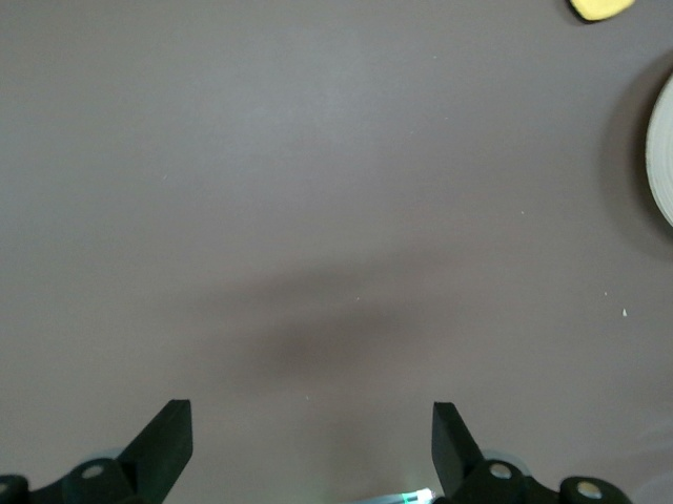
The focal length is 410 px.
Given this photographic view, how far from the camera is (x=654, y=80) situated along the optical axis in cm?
53.6

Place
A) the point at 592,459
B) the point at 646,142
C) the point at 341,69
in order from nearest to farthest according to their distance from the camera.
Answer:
the point at 341,69 < the point at 646,142 < the point at 592,459

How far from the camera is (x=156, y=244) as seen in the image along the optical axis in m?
0.53

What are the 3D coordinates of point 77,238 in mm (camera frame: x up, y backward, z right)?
(23, -522, -339)

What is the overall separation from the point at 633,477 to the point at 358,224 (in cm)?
61.3

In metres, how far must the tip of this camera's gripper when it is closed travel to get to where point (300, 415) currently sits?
0.46

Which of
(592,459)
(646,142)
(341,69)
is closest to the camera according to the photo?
(341,69)

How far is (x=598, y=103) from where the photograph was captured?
1.761ft

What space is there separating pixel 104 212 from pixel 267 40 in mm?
298

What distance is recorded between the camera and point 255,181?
1.716 ft

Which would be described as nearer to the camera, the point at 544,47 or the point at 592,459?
the point at 544,47

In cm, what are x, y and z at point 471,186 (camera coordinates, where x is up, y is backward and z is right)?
(9.4, -54.6, 17.7)

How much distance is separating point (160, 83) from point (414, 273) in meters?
0.41

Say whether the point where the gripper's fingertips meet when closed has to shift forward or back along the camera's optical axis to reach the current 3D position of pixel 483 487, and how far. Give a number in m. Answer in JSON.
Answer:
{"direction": "back", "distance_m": 0.067}

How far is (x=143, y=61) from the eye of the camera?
0.49 meters

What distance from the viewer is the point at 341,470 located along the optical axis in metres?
0.61

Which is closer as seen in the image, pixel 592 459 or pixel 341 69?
pixel 341 69

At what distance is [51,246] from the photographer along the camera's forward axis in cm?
52.1

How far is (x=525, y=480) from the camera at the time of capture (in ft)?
0.33

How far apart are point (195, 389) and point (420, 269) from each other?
1.171 feet

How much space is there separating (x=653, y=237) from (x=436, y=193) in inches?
12.88

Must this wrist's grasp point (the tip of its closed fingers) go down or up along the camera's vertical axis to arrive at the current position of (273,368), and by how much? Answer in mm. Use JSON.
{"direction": "down", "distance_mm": 95}

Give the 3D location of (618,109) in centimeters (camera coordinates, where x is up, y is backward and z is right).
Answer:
(19.7, -54.0, 37.3)

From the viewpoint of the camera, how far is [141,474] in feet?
0.38

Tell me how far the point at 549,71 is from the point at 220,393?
620 mm

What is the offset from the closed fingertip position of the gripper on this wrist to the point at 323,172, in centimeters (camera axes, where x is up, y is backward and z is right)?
(17.1, -36.3, -1.1)

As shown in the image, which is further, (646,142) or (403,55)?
(646,142)
